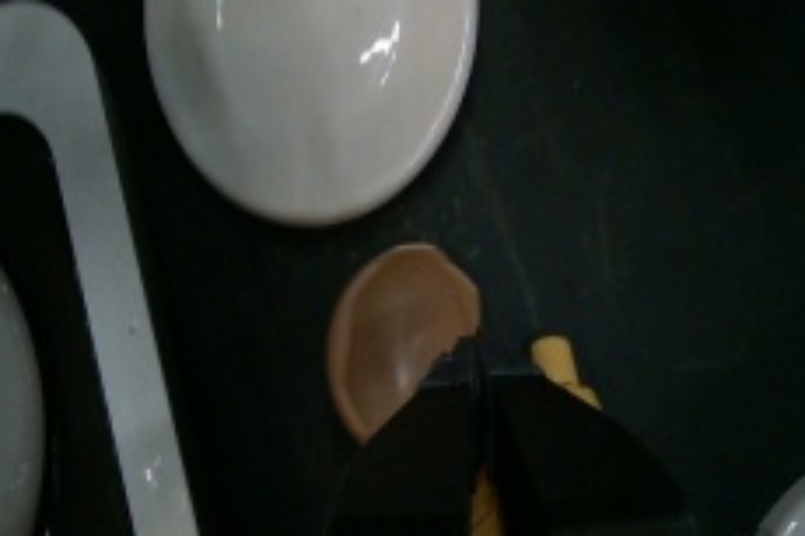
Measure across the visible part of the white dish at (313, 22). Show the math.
True size: about 9.7 cm
Edges: (145, 36), (474, 36)
Size in pixels = 474 - 145 = 329 px
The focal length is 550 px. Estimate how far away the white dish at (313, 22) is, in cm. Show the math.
Depth = focal length * true size / size in pixels = 550 * 9.7 / 329 = 16.2 cm
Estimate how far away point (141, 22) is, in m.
0.173
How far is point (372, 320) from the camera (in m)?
0.148
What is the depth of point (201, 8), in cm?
16.3
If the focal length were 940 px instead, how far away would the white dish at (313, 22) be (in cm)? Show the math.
Depth = focal length * true size / size in pixels = 940 * 9.7 / 329 = 27.7 cm
